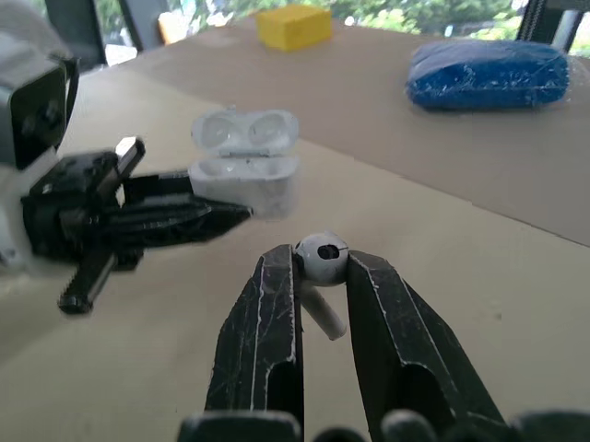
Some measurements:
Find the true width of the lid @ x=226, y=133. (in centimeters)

About 2 centimeters, judging by the image.

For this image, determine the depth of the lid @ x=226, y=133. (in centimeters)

Its depth is about 18 centimeters.

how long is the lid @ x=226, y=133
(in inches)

2 inches end to end.

